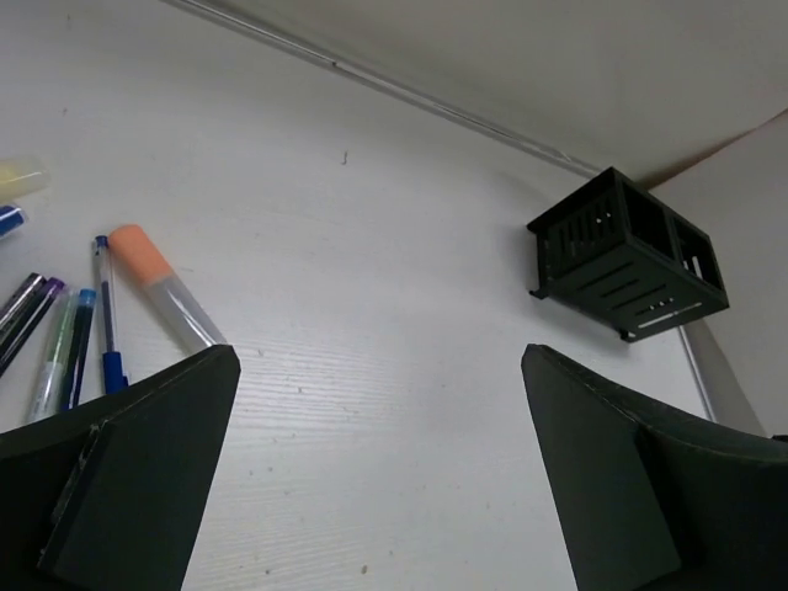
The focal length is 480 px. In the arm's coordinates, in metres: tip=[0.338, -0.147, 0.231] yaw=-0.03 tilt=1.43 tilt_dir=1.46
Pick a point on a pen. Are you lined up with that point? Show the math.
Pen: pixel (116, 366)
Where the gripper would land if it went straight down: (210, 470)
Offset right in the picture ~ -0.070 m
Offset up in the picture ~ 0.055 m
Picture right, in the arm's axes = (cos(yaw), sin(yaw)) = (cos(-0.03), sin(-0.03)) = (1.000, -0.030)
Picture up, in the arm's axes = (-sin(yaw), cos(yaw)) = (0.030, 1.000)
Move = offset right * picture right + offset up * picture up = -0.070 * (1.000, -0.030) + 0.055 * (0.030, 1.000) = (-0.068, 0.057) m
Goal = tip + move = (0.338, -0.147) + (-0.068, 0.057) = (0.270, -0.090) m
Length of the move = sqrt((-0.068)**2 + 0.057**2) = 0.089 m
Lined up (within 0.02 m)? 0.089 >= 0.02, so no
